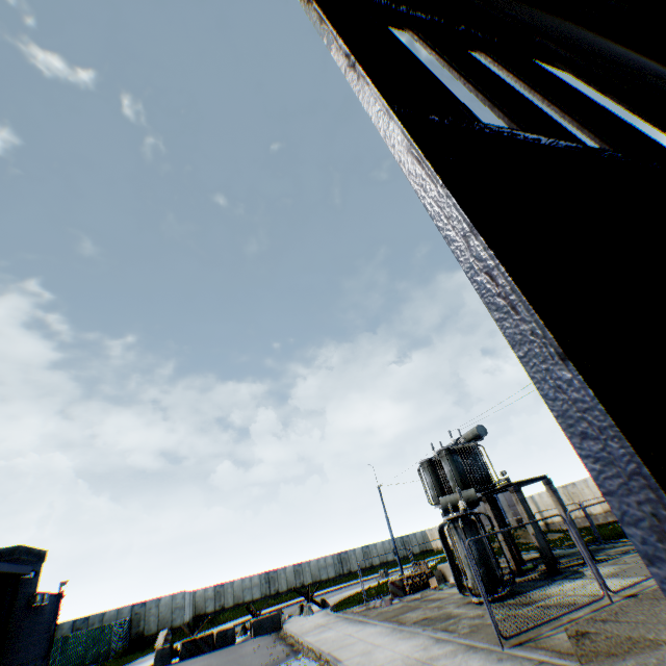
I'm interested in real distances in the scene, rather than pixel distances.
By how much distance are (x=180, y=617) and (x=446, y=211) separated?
46509mm

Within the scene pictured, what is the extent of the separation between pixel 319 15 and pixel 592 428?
5.66m

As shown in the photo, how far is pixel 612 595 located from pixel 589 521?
11.4 meters

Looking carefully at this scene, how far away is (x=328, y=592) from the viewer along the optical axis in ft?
119

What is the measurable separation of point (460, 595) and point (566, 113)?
18.1m

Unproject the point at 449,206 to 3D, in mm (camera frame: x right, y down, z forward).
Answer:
(736, -802, 2113)

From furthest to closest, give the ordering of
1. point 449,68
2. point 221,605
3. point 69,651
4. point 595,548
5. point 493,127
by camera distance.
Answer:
point 221,605 → point 69,651 → point 595,548 → point 449,68 → point 493,127

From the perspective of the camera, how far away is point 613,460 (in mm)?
1271

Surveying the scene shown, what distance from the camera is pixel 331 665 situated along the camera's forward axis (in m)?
10.3

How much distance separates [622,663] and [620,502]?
6.29 m

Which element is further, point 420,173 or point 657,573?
point 420,173

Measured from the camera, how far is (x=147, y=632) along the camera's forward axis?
32750 mm

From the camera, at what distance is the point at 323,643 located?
12.8 metres

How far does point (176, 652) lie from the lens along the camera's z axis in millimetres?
20516

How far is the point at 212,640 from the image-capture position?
2006 centimetres

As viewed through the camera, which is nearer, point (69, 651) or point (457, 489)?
point (457, 489)

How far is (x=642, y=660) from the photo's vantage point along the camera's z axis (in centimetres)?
456

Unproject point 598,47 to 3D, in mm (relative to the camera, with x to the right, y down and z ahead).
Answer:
(4005, -4302, 5016)

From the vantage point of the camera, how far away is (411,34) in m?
5.67

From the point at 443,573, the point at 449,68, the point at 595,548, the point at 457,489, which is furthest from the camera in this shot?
the point at 443,573

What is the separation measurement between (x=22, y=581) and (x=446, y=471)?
25515 millimetres

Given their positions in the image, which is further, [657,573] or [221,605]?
[221,605]

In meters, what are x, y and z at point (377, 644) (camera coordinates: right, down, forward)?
(1.42, 10.04, 10.73)
